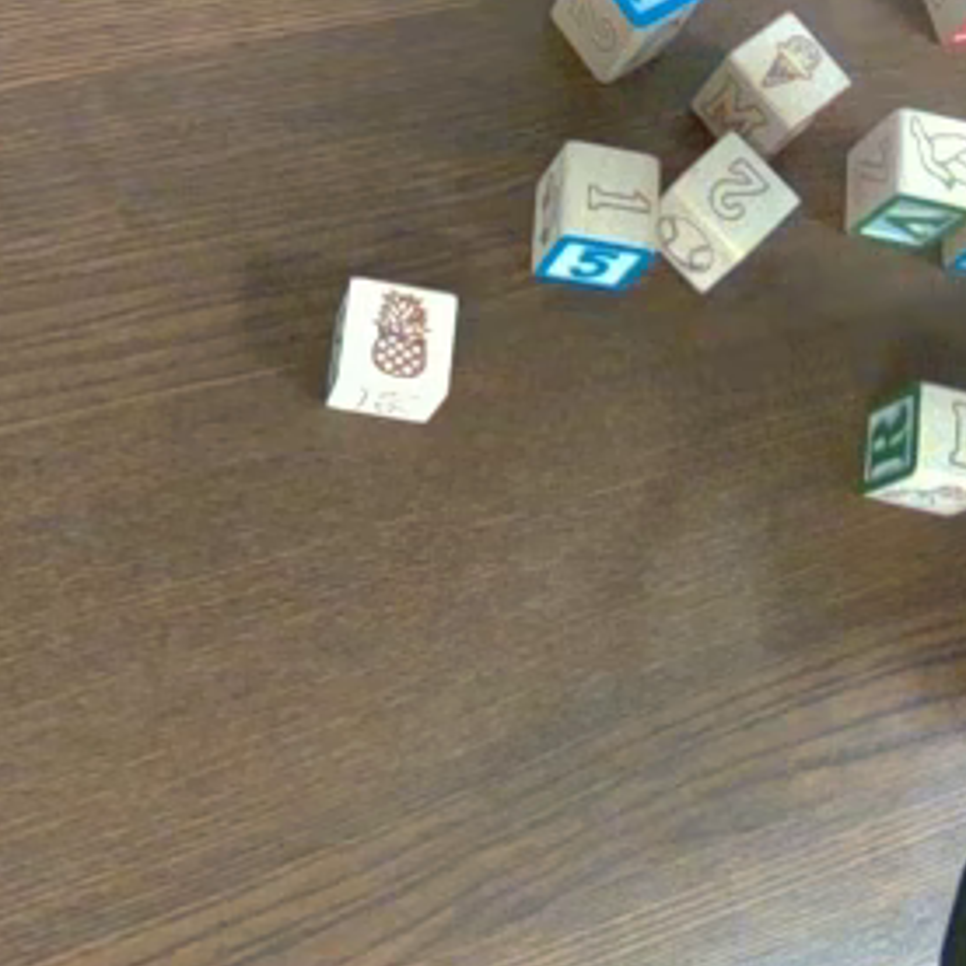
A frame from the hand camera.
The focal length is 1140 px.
Question: Printed on a clear overhead transparency and flipped over, which side of the pineapple-printed cube at <400, 316> would the pale cube at <936, 449> show up on, right or left?
a: left
b: right
Answer: a

Question: If the robot visits the pineapple-printed cube at <400, 316> first and then the pale cube at <936, 449>, which way does it travel between them, right or left?
a: right
b: left
Answer: a

